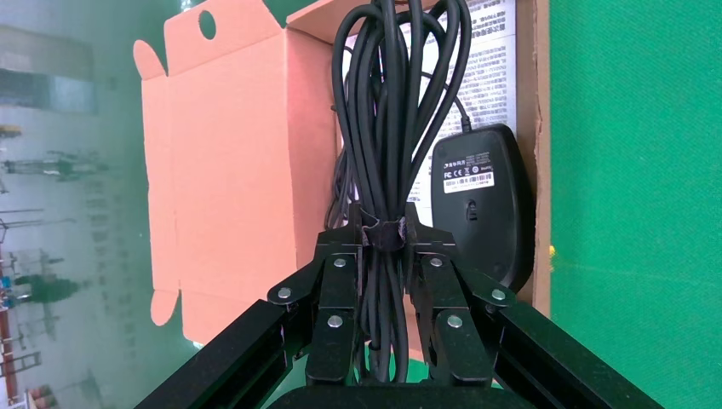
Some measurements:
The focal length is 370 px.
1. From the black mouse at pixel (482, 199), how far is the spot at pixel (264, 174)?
17.8cm
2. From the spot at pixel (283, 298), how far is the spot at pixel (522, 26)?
19.6cm
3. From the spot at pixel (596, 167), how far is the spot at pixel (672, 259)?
5.6cm
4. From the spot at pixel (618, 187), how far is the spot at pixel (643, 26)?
7.6cm
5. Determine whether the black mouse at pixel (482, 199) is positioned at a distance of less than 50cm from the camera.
yes
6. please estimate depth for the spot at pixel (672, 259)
17.8cm
